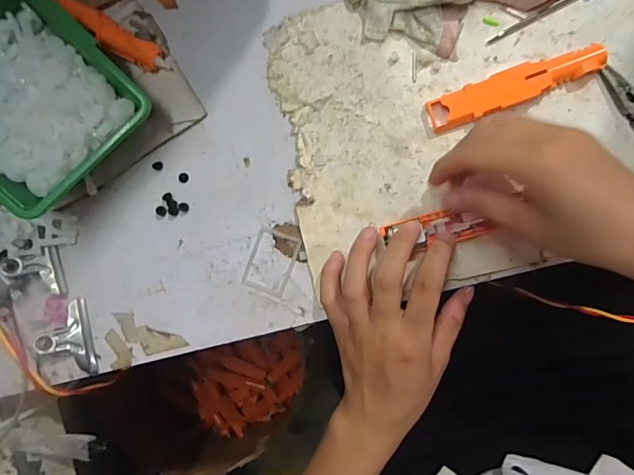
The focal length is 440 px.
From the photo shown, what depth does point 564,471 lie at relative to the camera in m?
0.320

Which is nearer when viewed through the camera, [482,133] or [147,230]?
[482,133]

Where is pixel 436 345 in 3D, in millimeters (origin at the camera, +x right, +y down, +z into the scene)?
(82, 74, 297)

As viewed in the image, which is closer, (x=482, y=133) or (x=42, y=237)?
(x=482, y=133)

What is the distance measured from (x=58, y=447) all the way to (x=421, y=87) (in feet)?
1.311

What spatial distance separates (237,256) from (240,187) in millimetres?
50

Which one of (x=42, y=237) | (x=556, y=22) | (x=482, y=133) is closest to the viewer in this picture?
(x=482, y=133)

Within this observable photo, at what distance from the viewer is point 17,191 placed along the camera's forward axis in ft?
0.958

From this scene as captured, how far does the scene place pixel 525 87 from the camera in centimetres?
28.6

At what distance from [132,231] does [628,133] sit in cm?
35.8

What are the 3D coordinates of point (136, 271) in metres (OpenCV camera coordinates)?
(-0.134, 0.025, 0.337)

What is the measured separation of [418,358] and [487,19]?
0.235 m

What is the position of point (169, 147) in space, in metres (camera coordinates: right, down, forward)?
(-0.108, -0.066, 0.332)

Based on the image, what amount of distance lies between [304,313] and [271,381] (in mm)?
532

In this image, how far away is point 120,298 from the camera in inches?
13.35

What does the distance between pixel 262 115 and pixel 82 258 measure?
0.567ft

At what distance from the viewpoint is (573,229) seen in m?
0.218

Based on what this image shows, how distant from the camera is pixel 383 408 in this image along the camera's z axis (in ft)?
0.963

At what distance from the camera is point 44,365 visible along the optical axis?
34.4 cm

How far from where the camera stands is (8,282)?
33.0 centimetres

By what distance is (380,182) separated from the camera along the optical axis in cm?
31.1

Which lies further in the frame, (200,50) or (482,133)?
(200,50)

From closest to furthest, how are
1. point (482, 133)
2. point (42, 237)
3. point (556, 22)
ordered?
point (482, 133) < point (556, 22) < point (42, 237)
